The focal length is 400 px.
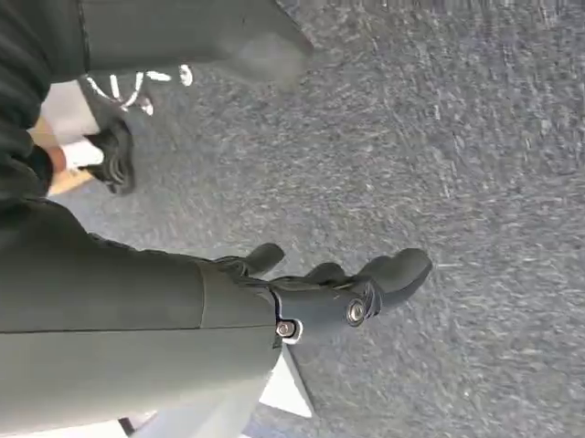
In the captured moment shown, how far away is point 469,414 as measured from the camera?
2.567 feet

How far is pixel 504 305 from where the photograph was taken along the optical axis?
64.2cm

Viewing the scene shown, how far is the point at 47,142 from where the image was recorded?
115.4 centimetres

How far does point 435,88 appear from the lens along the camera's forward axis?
0.58 m

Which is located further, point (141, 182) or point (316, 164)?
point (141, 182)

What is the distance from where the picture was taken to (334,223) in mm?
817

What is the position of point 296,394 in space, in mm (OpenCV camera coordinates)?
(13, 507, 1133)

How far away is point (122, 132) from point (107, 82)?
0.14m

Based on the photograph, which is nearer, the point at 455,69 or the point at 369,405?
the point at 455,69

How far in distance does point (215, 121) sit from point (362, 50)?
0.41m

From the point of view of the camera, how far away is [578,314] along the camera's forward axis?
0.57 meters

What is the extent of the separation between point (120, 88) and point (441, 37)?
2.863 feet

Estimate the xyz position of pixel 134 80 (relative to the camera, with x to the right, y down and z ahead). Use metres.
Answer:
(-0.405, -0.358, 1.049)

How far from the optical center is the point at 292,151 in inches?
32.09

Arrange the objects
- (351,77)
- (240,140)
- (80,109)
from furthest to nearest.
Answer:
1. (80,109)
2. (240,140)
3. (351,77)

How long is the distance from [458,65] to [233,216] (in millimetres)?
651

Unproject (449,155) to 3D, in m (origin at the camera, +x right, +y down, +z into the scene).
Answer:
(0.247, -0.100, 0.608)

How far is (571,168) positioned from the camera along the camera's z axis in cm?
50.5

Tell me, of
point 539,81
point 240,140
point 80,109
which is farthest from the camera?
point 80,109

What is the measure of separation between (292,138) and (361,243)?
253 millimetres

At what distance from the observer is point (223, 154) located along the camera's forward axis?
3.131 feet

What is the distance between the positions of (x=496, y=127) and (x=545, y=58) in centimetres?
10.3
